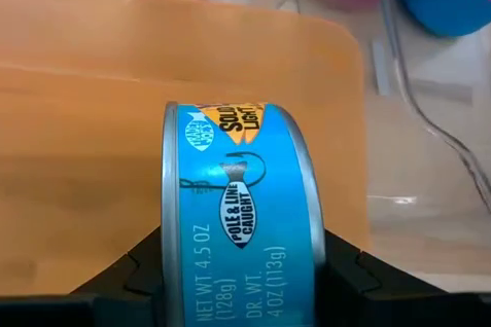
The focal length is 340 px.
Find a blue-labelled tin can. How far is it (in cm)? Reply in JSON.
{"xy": [243, 228], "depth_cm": 7.0}
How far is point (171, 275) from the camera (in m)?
0.069
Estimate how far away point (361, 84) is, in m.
0.225
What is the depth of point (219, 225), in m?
0.070
